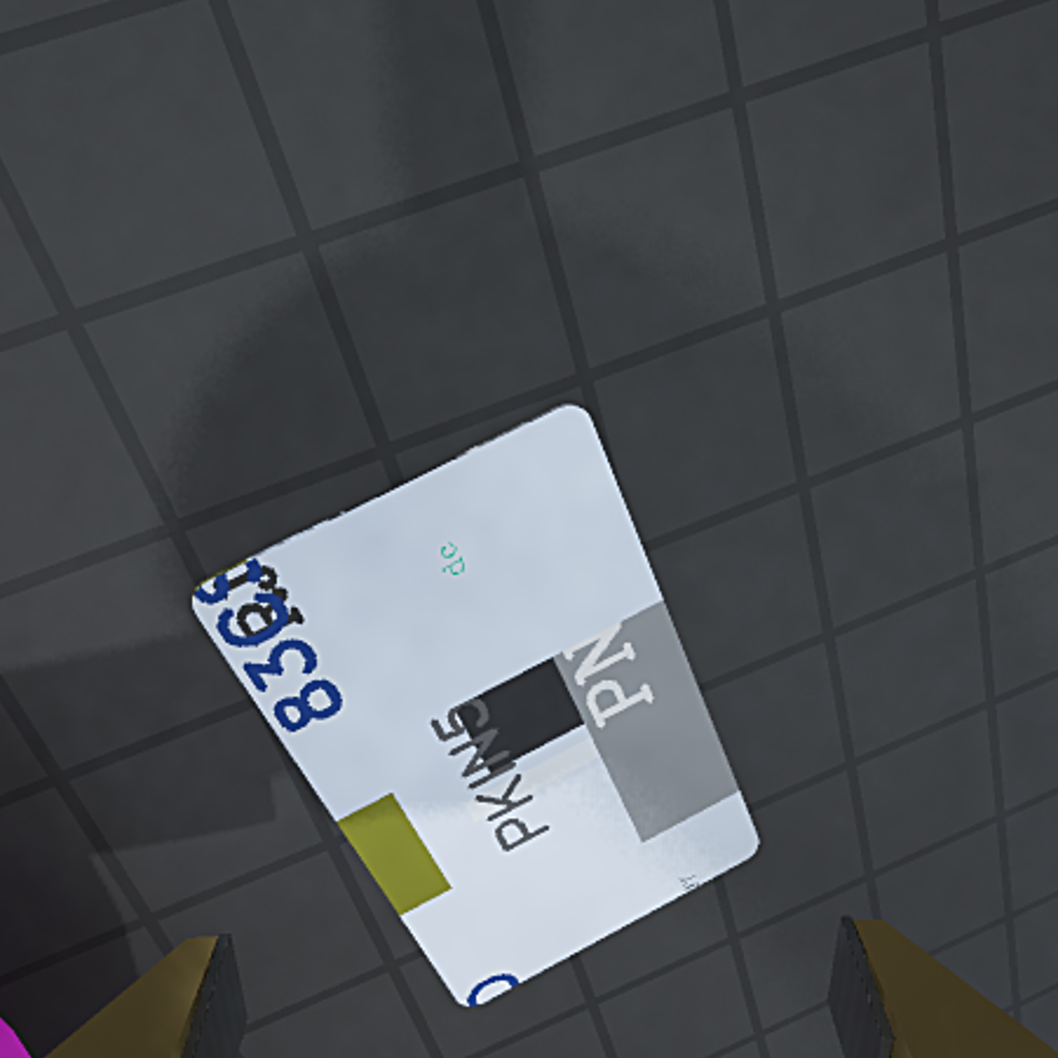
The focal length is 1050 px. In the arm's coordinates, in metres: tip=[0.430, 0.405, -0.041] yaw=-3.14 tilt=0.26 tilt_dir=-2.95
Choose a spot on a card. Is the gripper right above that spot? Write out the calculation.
Card: at (491, 702)
Spot straight below the gripper: (472, 782)
Error right in the picture ≈ 0.003 m
Error up in the picture ≈ 0.013 m
Picture right, in the arm's axes = (cos(yaw), sin(yaw)) = (cos(-3.14), sin(-3.14)) = (-1.000, -0.002)
Picture up, in the arm's axes = (-sin(yaw), cos(yaw)) = (0.002, -1.000)
Move = error right × picture right + error up × picture up = 0.003 × (-1.000, -0.002) + 0.013 × (0.002, -1.000) = (-0.003, -0.013) m
Target = tip + move = (0.430, 0.405) + (-0.003, -0.013) = (0.427, 0.392) m
Length of the move = √((-0.003)² + (-0.013)²) = 0.013 m
Lined up (within 0.02 m)? 0.013 < 0.02, so yes
